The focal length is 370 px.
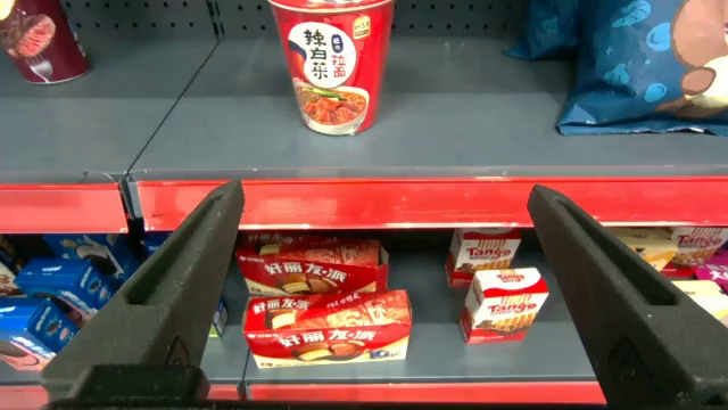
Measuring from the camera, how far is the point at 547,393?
23.26 inches

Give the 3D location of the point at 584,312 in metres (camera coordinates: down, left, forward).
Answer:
(0.027, -0.057, 0.094)

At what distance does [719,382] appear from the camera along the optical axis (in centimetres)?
6.2

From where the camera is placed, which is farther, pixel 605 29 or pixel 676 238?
pixel 676 238

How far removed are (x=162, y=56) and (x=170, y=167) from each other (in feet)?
0.808

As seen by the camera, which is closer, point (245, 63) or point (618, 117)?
point (618, 117)

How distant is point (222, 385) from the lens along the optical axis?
0.585 meters

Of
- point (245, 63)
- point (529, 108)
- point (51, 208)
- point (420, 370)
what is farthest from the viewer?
point (420, 370)

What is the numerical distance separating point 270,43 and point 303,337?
412mm

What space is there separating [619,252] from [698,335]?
0.024 meters

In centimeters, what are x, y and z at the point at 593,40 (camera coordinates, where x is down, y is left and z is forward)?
(-14.9, -21.2, 33.6)

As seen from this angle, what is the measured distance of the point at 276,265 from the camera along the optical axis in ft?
2.052

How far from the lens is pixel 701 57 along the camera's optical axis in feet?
0.948

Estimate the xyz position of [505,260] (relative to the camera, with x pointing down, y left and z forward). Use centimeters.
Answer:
(9.8, -25.7, 65.6)

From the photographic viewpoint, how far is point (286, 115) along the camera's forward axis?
1.177 feet

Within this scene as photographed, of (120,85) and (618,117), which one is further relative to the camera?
(120,85)

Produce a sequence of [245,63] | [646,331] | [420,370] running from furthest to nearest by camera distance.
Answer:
[420,370], [245,63], [646,331]

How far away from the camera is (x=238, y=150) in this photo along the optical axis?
316mm

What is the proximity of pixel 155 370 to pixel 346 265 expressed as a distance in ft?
1.796

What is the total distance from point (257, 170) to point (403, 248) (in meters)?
0.498

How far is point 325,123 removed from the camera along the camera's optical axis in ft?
1.058

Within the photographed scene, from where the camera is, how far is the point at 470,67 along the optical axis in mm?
439
